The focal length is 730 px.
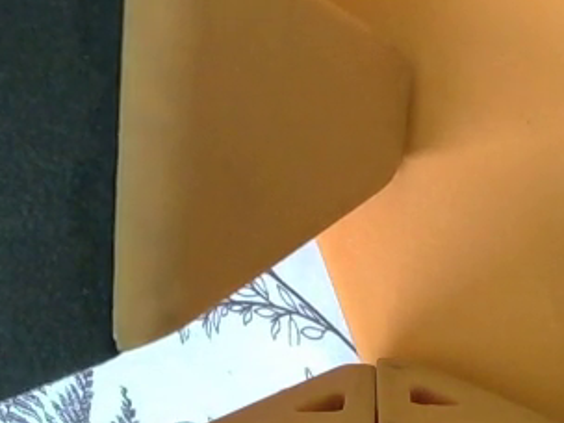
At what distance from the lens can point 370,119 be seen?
0.250 feet

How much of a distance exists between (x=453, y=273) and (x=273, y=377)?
40 mm

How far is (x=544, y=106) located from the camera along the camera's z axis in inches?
2.87

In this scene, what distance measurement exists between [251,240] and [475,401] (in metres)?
0.03

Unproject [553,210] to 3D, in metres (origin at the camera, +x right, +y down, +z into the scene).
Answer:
(0.029, 0.000, 0.075)

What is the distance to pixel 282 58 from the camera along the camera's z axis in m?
0.06

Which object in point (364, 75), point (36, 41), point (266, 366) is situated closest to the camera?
point (36, 41)

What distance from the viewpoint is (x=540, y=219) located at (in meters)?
0.08

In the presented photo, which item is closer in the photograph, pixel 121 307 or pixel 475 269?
pixel 121 307

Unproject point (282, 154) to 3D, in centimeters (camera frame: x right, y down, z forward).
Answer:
(0.0, -0.5, 6.6)

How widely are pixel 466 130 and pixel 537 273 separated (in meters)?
0.02

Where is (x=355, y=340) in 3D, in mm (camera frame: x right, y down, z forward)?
(10, 17, 99)

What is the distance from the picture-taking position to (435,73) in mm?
80

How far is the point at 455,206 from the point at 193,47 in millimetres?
40

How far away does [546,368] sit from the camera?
0.08 metres

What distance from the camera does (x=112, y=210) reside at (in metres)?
0.06

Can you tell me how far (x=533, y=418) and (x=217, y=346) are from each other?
0.06m

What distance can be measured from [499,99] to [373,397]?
3.5 cm

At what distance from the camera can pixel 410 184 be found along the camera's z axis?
8.6 cm

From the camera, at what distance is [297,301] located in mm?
106

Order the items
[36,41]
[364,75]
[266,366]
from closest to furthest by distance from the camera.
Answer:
[36,41] < [364,75] < [266,366]

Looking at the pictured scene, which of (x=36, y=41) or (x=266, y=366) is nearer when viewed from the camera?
(x=36, y=41)

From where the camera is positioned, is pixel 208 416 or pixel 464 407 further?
pixel 208 416
